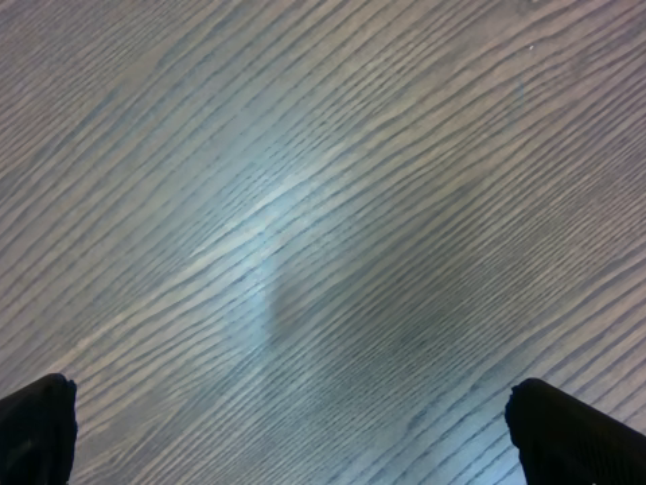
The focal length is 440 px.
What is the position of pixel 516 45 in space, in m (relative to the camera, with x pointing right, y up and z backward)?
(0.120, 0.123, -0.275)

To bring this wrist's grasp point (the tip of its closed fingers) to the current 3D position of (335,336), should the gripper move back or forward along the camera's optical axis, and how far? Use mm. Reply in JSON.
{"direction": "forward", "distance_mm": 179}

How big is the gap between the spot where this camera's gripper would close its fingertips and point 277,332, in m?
0.18

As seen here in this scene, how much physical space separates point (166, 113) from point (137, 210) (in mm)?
65

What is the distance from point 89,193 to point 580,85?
31.8cm

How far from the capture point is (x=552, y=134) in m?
0.27

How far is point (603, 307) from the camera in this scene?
0.891 feet

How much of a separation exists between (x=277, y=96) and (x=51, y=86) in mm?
151

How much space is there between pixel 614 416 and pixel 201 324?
26.0 cm

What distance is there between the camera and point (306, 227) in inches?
10.83

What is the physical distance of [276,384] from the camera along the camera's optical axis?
274mm

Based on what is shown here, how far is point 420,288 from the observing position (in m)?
0.27

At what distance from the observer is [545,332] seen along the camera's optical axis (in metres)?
0.27

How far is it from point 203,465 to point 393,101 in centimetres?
26.0

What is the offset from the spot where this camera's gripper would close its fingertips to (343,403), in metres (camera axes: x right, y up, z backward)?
(0.017, -0.066, -0.178)

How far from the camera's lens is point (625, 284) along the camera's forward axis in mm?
272

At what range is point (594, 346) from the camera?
0.891 ft

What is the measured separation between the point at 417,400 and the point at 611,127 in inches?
8.11

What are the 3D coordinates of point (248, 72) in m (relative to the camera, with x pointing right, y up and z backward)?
(-0.048, 0.109, -0.277)

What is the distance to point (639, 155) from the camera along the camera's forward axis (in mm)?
273

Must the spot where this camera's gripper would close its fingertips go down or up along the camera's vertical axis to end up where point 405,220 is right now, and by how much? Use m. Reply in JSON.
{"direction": "up", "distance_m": 0.048}

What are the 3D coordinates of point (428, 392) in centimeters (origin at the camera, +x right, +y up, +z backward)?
(6.5, -9.3, -27.3)
